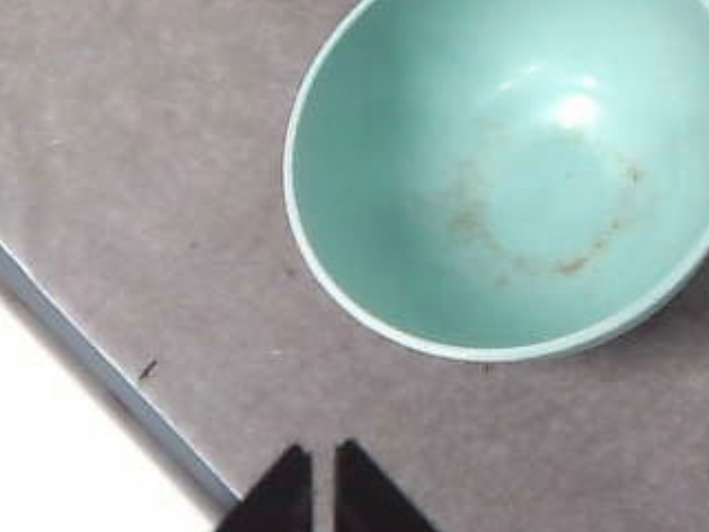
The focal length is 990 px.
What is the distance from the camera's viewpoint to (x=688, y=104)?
0.880 feet

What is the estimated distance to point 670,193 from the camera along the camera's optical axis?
279mm

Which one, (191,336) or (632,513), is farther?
(191,336)

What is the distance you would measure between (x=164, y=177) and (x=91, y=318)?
2.25 inches

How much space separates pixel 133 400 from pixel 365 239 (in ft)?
0.349

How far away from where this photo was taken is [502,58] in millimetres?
309

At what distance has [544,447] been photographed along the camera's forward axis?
0.924 ft

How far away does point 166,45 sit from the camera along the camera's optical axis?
378 millimetres

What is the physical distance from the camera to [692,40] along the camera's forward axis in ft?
0.855

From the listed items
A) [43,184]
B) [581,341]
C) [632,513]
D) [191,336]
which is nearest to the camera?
[581,341]

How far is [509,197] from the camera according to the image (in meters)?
0.307

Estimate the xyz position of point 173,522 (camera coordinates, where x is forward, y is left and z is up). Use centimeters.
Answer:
(31.4, 5.7, -8.1)

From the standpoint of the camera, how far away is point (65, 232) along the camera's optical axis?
0.369 metres

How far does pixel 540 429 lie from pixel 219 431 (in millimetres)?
103

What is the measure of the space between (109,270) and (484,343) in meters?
0.156

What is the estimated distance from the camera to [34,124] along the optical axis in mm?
392

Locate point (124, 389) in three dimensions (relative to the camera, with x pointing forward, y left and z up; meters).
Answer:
(0.340, 0.079, -0.042)

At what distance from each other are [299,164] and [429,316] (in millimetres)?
56

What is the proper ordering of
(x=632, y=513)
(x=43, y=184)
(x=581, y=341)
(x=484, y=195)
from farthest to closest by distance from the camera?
(x=43, y=184) > (x=484, y=195) > (x=632, y=513) > (x=581, y=341)

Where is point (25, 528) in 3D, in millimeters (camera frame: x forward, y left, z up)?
(333, 110, -88)

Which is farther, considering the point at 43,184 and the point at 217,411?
the point at 43,184

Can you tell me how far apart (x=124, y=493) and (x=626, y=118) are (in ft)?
0.643

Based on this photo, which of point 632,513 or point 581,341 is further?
point 632,513
